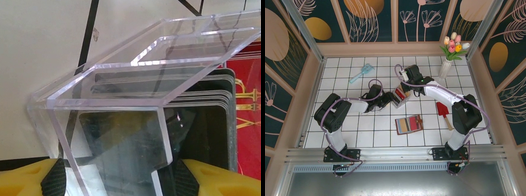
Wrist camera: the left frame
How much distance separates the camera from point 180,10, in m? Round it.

0.15 m

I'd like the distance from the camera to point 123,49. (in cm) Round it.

12 cm

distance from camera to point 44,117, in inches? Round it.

4 in

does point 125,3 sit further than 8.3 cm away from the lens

yes

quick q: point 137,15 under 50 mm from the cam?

no

